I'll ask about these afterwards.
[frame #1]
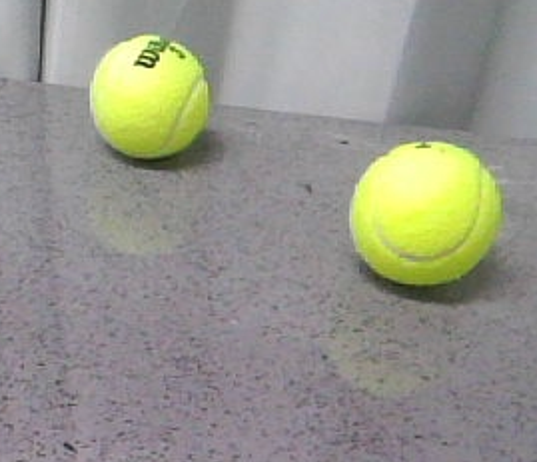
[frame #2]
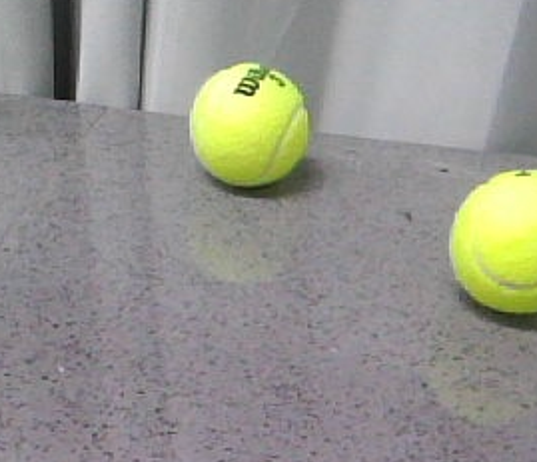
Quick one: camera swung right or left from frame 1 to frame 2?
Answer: left
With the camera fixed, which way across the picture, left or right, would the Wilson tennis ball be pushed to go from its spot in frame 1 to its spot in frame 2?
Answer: right
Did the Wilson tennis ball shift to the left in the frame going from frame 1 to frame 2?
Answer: no
